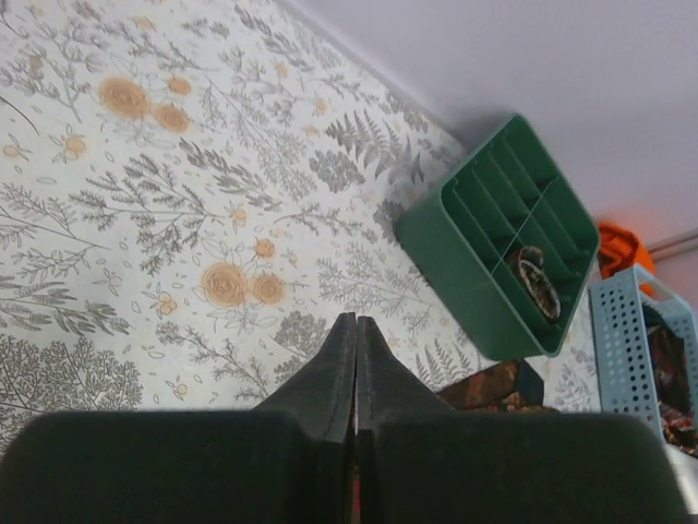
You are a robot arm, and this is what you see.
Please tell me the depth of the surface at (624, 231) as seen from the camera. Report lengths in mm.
827 mm

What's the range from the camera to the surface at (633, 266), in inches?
29.2 in

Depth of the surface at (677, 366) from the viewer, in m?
0.762 m

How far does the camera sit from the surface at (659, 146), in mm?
691 mm

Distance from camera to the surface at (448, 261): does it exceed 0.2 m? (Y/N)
Y

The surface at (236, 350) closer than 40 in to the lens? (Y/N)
Y

